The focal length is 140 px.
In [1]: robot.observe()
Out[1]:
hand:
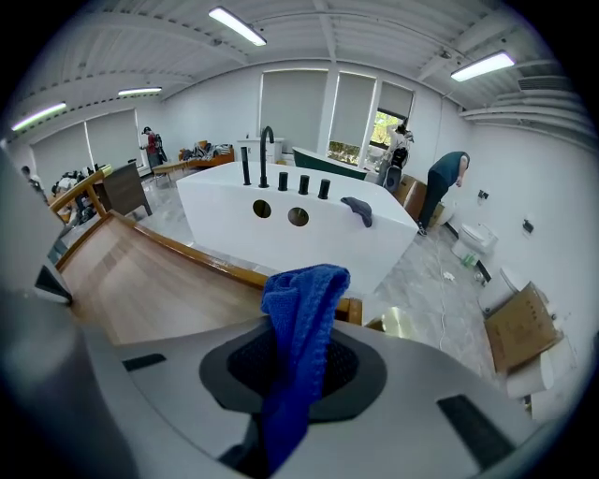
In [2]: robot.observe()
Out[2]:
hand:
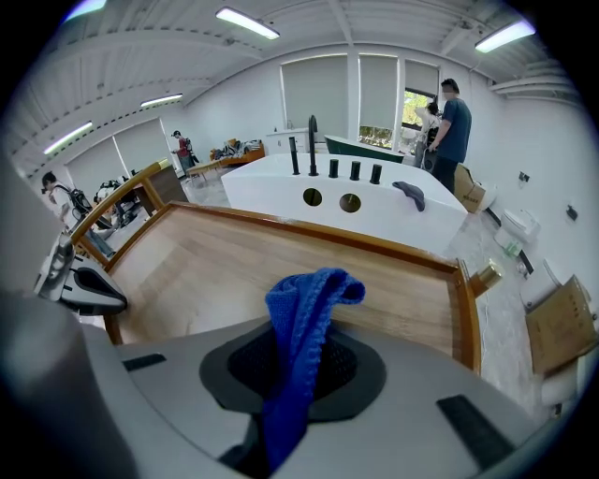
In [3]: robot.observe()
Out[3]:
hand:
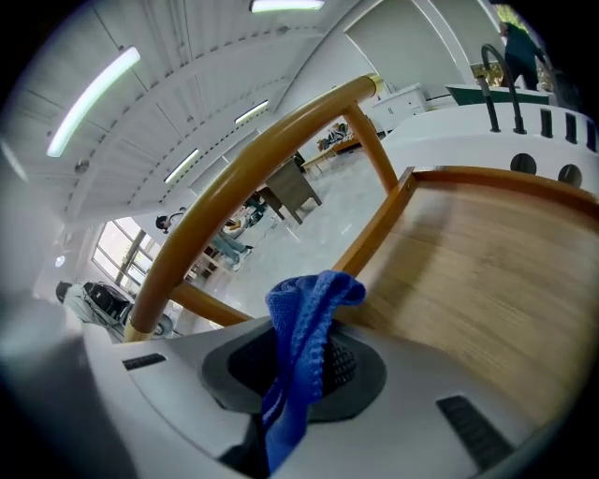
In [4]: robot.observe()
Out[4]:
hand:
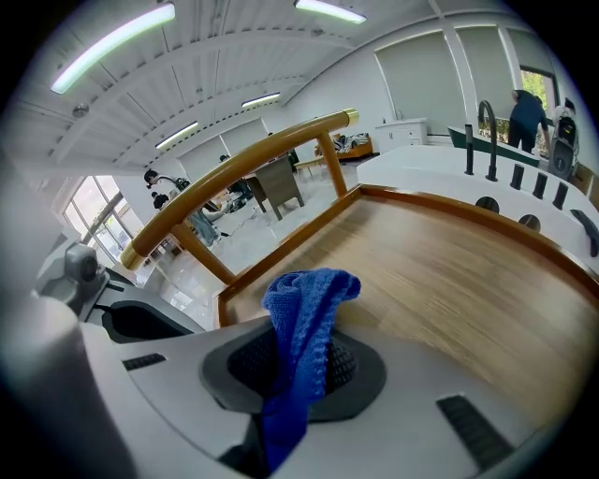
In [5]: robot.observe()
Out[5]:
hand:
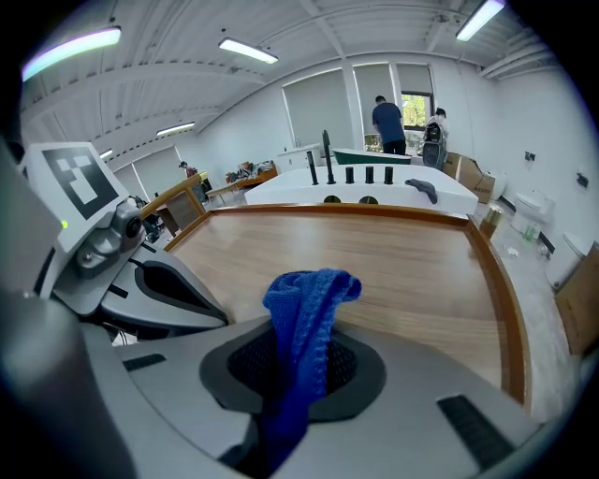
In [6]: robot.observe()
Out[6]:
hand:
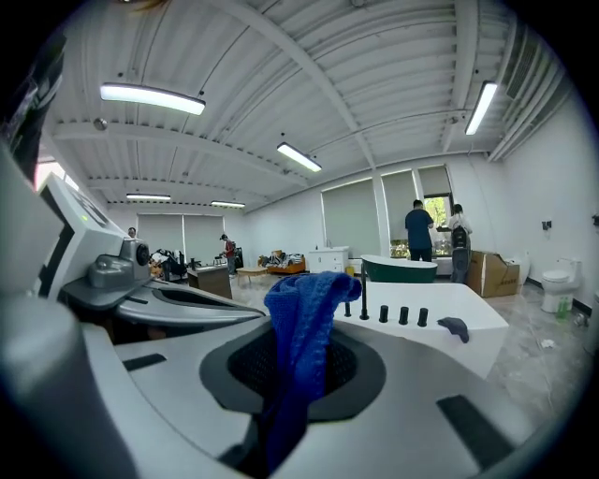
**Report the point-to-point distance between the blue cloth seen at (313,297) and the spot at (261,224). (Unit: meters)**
roughly 5.658m

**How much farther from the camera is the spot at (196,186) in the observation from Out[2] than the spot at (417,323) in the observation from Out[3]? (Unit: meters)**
2.833m

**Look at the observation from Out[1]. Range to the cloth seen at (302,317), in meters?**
roughly 0.074m

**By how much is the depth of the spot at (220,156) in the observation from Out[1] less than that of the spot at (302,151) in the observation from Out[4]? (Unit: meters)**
1.882m

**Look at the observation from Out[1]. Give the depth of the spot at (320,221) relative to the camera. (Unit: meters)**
roughly 0.687m

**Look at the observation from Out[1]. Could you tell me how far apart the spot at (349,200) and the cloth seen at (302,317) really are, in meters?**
roughly 0.652m

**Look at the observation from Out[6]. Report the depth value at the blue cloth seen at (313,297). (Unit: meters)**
roughly 0.077m

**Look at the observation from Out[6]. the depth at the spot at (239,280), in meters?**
roughly 4.064m

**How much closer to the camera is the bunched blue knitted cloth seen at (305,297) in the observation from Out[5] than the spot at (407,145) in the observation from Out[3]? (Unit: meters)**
0.375m

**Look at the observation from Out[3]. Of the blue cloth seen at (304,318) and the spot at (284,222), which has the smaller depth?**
the blue cloth seen at (304,318)

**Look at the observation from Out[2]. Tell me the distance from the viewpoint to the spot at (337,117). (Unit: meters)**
roughly 2.529m

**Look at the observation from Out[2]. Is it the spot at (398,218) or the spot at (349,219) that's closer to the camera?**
the spot at (398,218)

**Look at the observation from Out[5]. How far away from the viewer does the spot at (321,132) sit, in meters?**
roughly 2.980m

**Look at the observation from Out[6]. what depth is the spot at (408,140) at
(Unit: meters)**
roughly 2.102m

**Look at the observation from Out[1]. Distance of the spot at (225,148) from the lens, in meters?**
roughly 3.036m

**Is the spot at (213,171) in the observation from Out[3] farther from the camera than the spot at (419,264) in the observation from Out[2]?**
yes

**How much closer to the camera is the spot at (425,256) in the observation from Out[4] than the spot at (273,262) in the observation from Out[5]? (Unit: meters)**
0.084m

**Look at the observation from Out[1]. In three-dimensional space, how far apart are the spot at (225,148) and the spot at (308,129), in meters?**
roughly 2.161m

